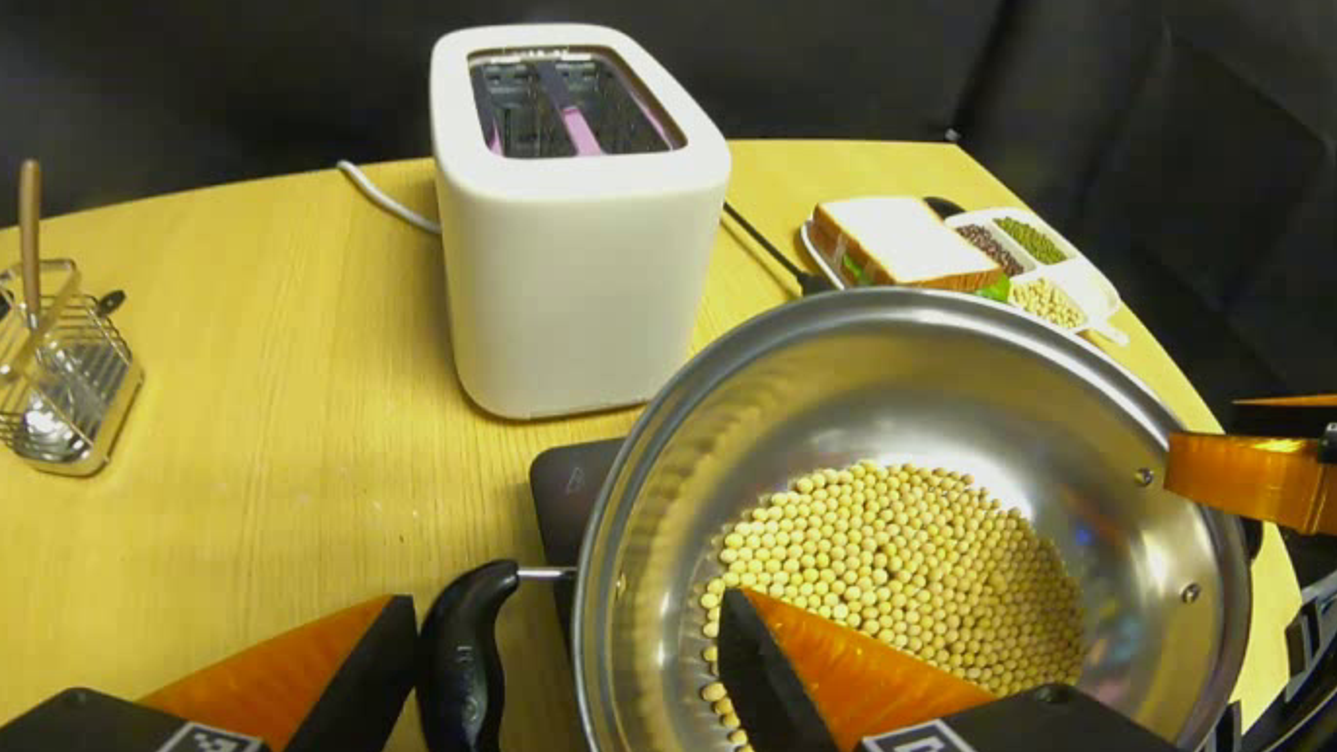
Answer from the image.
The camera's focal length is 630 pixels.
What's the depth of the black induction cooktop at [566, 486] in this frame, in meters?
0.243m
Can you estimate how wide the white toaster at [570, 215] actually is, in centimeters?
11.3cm
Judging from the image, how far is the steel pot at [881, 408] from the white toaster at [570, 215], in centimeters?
14.7cm
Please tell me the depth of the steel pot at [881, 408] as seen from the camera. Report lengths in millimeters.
226mm
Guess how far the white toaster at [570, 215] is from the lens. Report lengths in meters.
0.231m
